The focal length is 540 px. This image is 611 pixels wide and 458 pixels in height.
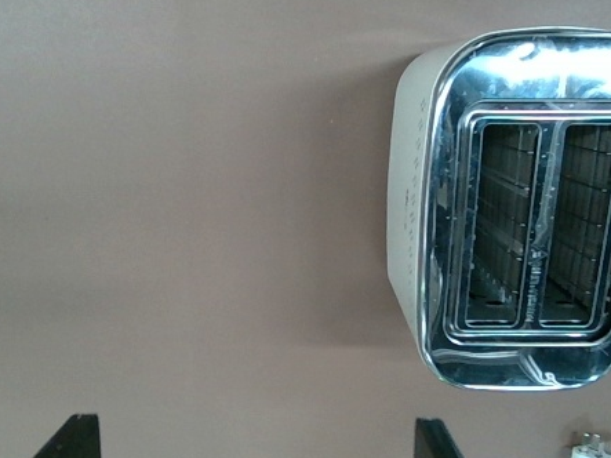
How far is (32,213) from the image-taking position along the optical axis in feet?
1.753

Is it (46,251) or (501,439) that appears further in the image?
(501,439)

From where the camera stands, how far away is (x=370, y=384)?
1.917 feet

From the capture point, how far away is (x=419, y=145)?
0.367m

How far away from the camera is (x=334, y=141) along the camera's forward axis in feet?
1.697

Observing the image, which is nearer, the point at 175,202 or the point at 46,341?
the point at 175,202

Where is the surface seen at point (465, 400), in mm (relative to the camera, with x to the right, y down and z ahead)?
(177, 191, 590)

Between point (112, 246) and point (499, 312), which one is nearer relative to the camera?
point (499, 312)

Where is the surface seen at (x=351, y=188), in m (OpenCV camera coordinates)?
(0.045, -0.040, 0.529)

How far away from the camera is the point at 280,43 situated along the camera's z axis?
49.4 cm

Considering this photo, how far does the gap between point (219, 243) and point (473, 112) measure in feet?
0.971

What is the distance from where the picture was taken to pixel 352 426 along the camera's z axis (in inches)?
23.55

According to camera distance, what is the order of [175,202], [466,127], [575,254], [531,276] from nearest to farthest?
[466,127], [531,276], [575,254], [175,202]

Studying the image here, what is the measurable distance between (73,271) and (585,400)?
22.56 inches

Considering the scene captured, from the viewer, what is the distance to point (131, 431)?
60.0cm

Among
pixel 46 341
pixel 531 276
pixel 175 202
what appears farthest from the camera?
pixel 46 341

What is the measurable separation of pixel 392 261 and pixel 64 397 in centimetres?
39.7

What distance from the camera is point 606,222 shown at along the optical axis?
14.17 inches

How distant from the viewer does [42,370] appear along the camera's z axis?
22.82 inches

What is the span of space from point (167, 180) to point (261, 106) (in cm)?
11.7

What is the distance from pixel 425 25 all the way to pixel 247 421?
0.452 meters

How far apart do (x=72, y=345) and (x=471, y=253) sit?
0.436m

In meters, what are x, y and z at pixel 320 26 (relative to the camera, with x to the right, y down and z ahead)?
(0.014, -0.185, 0.491)
